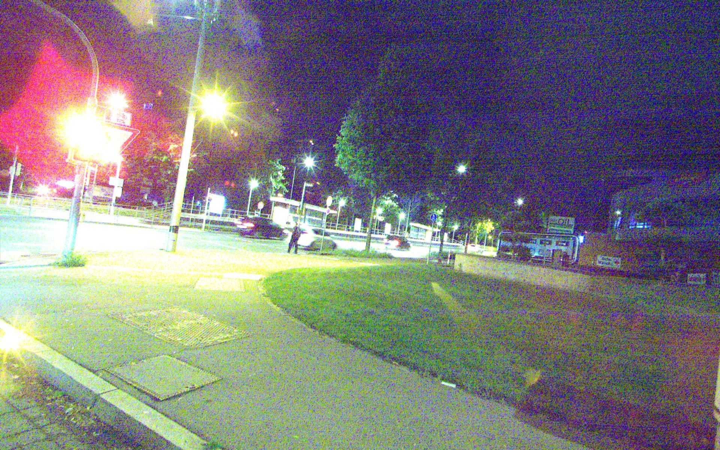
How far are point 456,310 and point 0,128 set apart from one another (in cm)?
5426

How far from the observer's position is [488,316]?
5.63 m

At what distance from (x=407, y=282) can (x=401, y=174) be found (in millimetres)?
16367

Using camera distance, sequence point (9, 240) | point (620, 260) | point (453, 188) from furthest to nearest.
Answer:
1. point (620, 260)
2. point (453, 188)
3. point (9, 240)

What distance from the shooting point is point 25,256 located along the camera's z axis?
30.5 feet

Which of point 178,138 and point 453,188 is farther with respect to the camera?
point 178,138

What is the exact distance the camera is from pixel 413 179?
26625 millimetres

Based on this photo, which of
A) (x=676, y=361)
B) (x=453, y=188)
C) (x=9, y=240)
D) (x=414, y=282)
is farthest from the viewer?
(x=453, y=188)

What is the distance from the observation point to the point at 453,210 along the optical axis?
34.7m

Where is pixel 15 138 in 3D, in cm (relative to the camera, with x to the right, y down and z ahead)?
(-3738, -1003, 4001)

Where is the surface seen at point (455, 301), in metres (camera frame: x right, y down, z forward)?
(1.59, 1.07, 6.23)

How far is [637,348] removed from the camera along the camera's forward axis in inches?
189

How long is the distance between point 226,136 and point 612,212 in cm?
6748

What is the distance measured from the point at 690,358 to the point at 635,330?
2.51ft

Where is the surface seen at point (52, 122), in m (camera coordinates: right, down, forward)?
(-35.61, -12.49, 42.64)

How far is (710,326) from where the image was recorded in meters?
5.81

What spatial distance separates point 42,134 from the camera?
1656 inches

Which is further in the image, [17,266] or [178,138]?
[178,138]

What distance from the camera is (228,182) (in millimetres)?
63672

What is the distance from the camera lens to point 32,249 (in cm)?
1072

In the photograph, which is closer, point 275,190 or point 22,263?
point 22,263

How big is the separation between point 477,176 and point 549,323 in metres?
34.3

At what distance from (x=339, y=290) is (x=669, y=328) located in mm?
5310
